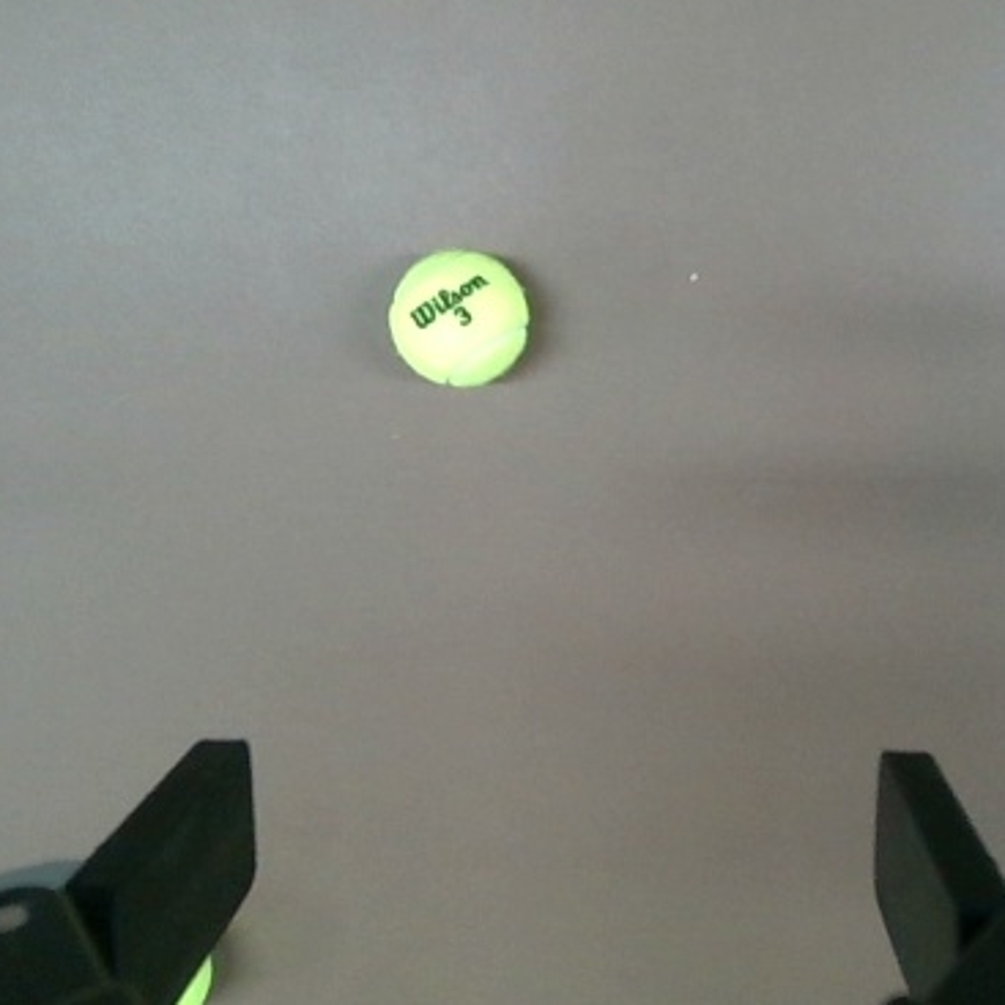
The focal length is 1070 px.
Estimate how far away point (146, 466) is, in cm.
58.5
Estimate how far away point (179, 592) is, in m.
0.597
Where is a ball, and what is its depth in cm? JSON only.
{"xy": [455, 316], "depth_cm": 51.1}
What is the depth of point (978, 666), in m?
0.609
